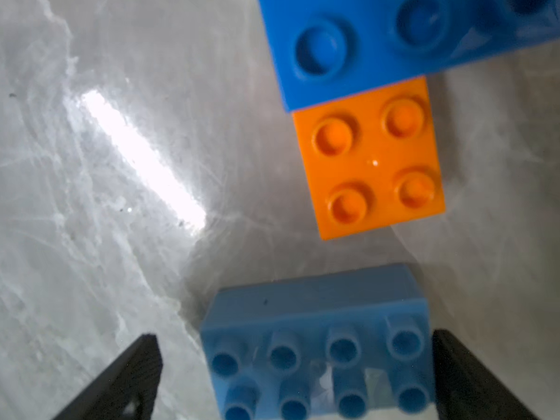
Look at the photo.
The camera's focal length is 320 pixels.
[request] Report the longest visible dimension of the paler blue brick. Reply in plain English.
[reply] The object referred to as the paler blue brick is roughly 2.4 inches long.
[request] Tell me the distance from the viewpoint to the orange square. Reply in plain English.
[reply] The orange square sits 3.1 inches from the camera.
